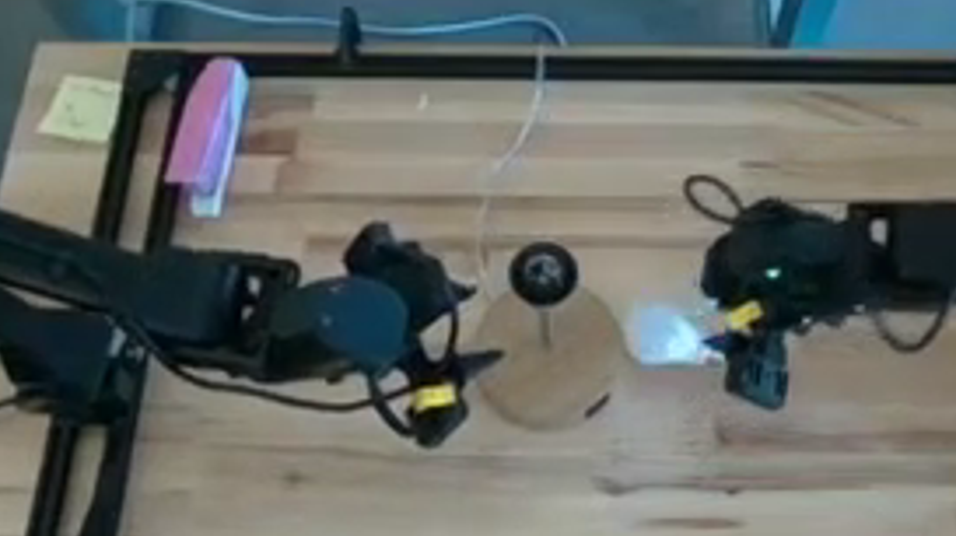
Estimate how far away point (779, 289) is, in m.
0.920
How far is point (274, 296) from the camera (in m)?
0.768
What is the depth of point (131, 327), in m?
0.753
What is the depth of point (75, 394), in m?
0.920
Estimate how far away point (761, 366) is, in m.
0.934
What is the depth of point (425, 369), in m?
0.856
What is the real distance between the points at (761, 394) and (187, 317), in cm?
45.9
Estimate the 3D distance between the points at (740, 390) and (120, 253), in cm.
48.9
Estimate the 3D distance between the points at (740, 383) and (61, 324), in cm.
55.8
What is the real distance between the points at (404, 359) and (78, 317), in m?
0.281
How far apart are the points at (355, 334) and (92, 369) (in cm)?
32.4
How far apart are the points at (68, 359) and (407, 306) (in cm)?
30.3
